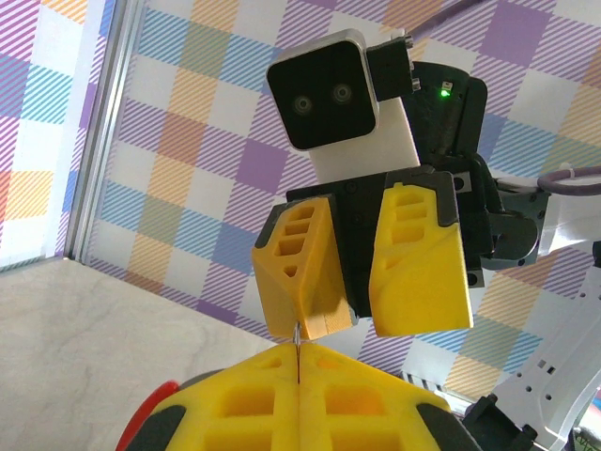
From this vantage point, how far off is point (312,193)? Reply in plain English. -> The distance from the camera to point (312,193) is 18.1 cm.
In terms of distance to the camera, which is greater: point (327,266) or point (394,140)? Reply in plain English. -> As for point (327,266) and point (394,140), the farther away is point (394,140).
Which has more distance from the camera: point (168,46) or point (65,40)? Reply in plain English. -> Of point (65,40) and point (168,46), the one with the larger depth is point (168,46).
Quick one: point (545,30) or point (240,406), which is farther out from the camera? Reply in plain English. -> Looking at point (240,406) and point (545,30), the one further back is point (545,30).
